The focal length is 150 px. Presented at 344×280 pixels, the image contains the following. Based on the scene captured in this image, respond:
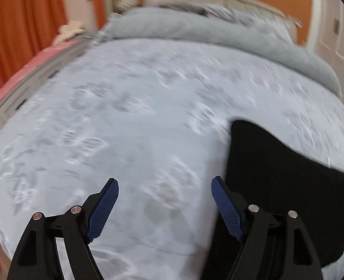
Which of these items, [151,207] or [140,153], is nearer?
[151,207]

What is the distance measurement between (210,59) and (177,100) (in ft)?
1.081

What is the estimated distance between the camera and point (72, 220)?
5.7 centimetres

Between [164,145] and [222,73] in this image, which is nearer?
[164,145]

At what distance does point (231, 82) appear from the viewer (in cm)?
40.0

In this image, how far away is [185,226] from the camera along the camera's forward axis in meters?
0.168

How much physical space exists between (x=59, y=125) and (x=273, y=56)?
39.85 inches

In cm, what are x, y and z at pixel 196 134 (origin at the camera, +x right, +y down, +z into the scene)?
(4.5, -1.0, 26.7)

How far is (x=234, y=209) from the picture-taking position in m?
0.075

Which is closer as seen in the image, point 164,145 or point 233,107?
point 164,145

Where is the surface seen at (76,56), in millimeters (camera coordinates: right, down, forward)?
(-1100, -974, 1288)

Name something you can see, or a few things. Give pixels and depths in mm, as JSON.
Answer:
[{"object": "pants", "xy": [286, 182], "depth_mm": 180}]

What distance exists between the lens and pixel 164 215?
0.178 metres

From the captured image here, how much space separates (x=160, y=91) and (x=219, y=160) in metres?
0.220

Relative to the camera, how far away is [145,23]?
0.715 meters

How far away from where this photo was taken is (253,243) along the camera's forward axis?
0.048m

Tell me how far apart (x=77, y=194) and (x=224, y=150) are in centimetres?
25.0

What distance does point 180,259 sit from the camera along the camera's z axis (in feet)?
0.458
